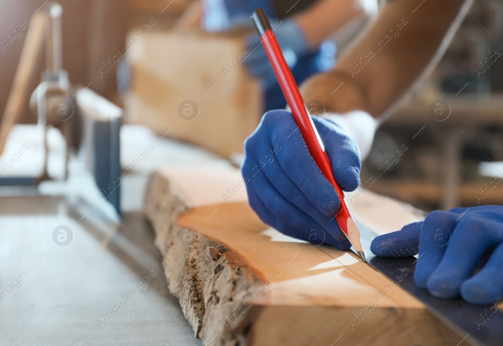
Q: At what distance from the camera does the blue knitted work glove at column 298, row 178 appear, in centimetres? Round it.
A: 41 cm
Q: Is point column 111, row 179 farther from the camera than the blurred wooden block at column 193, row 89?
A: No
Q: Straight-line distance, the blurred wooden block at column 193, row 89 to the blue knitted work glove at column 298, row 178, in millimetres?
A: 517 mm
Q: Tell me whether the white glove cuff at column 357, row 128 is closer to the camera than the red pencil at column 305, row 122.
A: No
